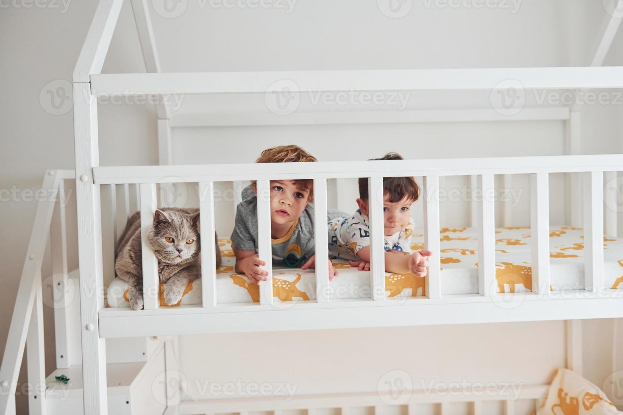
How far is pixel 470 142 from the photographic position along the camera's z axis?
1.74 metres

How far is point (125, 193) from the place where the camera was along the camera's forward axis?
122 cm

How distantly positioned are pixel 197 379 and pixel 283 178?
1.13 meters

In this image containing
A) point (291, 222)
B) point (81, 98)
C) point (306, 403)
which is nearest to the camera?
point (81, 98)

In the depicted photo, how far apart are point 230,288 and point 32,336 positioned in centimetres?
59

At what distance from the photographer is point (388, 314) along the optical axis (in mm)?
909

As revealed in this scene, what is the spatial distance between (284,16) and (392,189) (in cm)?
106

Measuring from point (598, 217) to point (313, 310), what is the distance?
25.1 inches

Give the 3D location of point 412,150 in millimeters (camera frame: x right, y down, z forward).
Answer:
(410, -231, 1740)

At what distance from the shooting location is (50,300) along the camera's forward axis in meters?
1.60

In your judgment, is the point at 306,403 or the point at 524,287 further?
the point at 306,403

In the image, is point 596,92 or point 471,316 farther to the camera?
point 596,92

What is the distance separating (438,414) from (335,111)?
126 cm

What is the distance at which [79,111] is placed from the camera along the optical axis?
0.86 meters

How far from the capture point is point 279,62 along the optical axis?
1716 mm

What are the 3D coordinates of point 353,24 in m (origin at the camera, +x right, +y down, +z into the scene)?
(0.17, -0.74, 1.73)

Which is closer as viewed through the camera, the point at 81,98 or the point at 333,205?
the point at 81,98

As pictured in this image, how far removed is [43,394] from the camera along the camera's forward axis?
1.07m

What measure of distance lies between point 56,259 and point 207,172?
604 mm

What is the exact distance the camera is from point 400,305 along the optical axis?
91 centimetres

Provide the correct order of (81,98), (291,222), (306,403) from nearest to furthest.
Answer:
(81,98)
(291,222)
(306,403)

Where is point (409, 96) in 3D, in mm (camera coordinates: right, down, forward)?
(395, -450, 1733)

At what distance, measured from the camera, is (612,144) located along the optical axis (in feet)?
5.81
